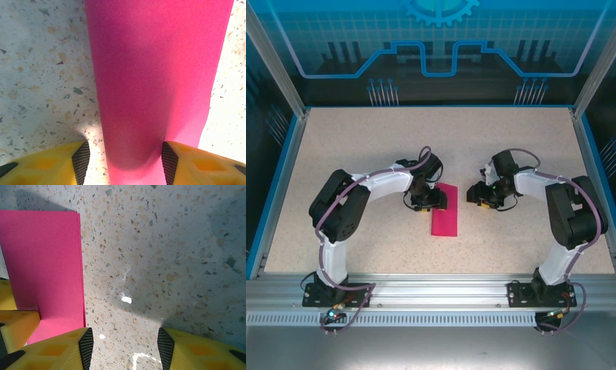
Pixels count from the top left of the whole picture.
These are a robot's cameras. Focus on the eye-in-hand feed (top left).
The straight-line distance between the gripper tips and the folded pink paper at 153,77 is 4.6 cm.
